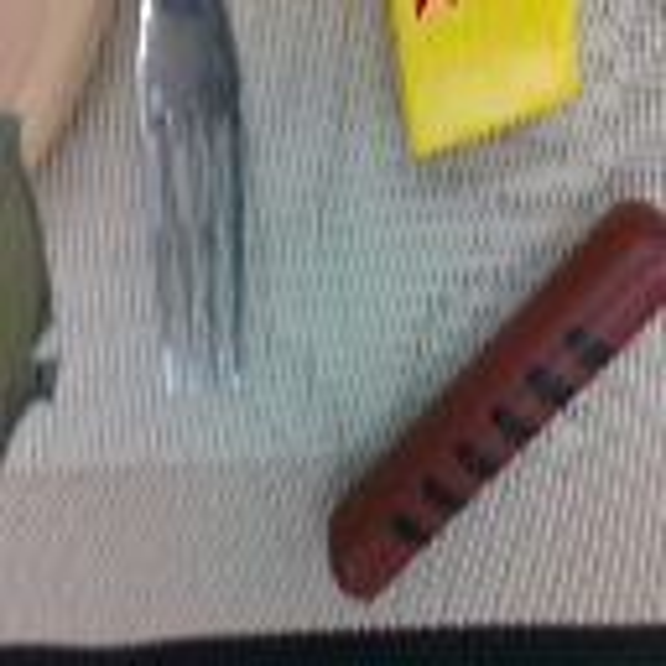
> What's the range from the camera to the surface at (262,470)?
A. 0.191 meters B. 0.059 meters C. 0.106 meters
A. 0.191 meters
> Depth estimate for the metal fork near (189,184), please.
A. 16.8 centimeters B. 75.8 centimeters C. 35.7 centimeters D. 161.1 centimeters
A. 16.8 centimeters
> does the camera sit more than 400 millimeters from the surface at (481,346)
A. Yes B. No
B. No
